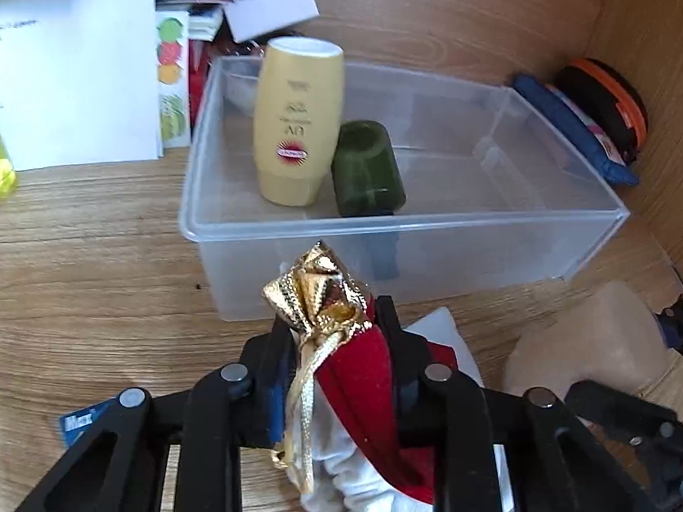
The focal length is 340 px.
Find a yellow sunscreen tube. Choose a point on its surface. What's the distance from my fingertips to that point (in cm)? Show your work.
Where the fingertips would meet: at (338, 312), depth ~ 13.1 cm
Yellow sunscreen tube: at (296, 134), depth ~ 17.9 cm
Ahead = object depth - fingertip depth = 17.9 - 13.1 = 4.8 cm
Right of the fingertips ~ -2.2 cm
Down from the fingertips ~ -8.2 cm
Straight-line distance = sqrt(ahead**2 + right**2 + down**2) = sqrt(4.8**2 + (-2.2)**2 + (-8.2)**2) = 9.8 cm
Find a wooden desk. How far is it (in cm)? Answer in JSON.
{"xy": [76, 307], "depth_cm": 14.2}
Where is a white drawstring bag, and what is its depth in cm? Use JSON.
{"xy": [372, 486], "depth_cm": 9.5}
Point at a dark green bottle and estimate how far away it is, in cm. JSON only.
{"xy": [366, 173], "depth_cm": 20.5}
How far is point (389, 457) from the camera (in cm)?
7.6
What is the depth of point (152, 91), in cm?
20.1
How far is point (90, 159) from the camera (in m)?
0.215
